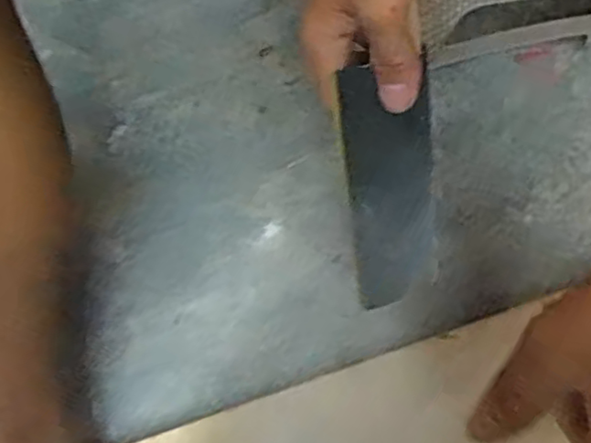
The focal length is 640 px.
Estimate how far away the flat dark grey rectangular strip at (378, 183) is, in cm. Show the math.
Opposite edges: (366, 63), (386, 305)
True span ≈ 14.0 cm
Span in the image = sqrt((386 - 366)^2 + (305 - 63)^2) = 243 px
Distance = focal length * true span / span in the image = 640 * 14.0 / 243 = 36.9 cm
